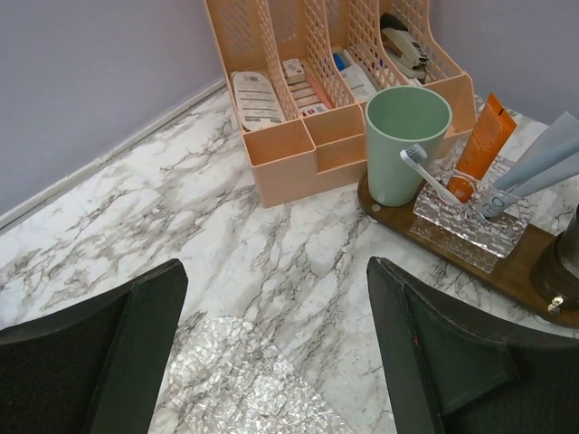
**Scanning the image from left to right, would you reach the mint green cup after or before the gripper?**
after

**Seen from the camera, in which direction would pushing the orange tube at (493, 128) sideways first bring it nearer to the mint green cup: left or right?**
left

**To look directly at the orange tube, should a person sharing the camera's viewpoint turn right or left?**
right

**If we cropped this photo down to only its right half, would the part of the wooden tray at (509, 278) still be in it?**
yes

